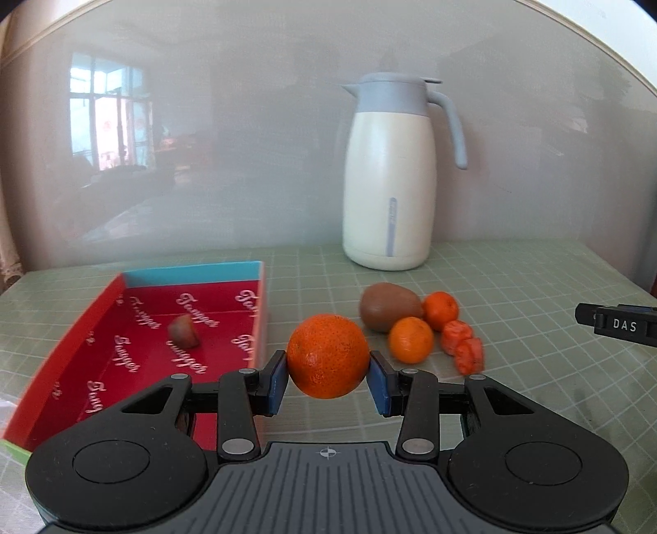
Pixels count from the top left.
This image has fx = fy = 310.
Q1. the orange at (327, 347), width
Measure in millimetres.
A1. 35 mm

Q2. Pick the farther one: the orange at (327, 347) or the jug at (389, 206).
A2. The jug

